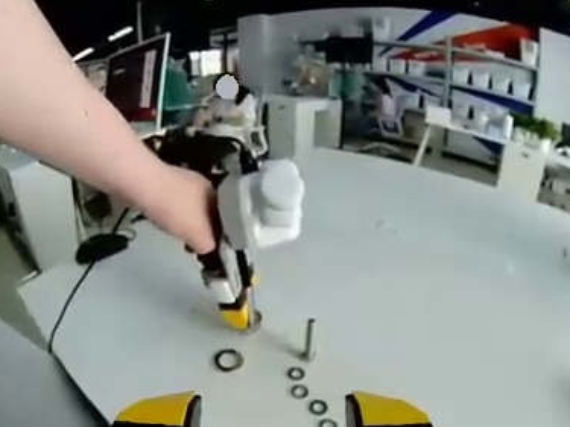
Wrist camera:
> Compared with the spot at (356, 228), is the spot at (277, 67) farther from the camera? (yes/no)
yes
> Tell which is farther away: the spot at (505, 139) or the spot at (254, 335).
spot at (505, 139)
> Tell me which of the spot at (248, 114) and the spot at (283, 87) sits nearer to the lens.
spot at (248, 114)
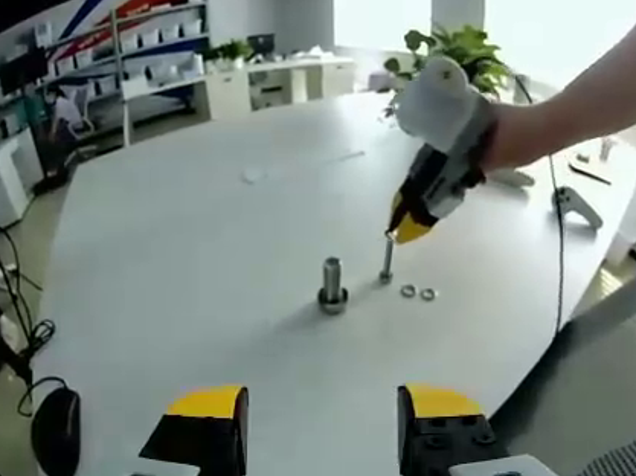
> Compared with the plant near (464, 49), is the short threaded steel stud near (333, 283) farther from the camera? (yes/no)
no
> Tell which is farther away: the spot at (159, 113) or the white table near (189, 255).
spot at (159, 113)
> Tell me which of the spot at (238, 290) and the spot at (308, 86) sits nearer to the lens.
spot at (238, 290)
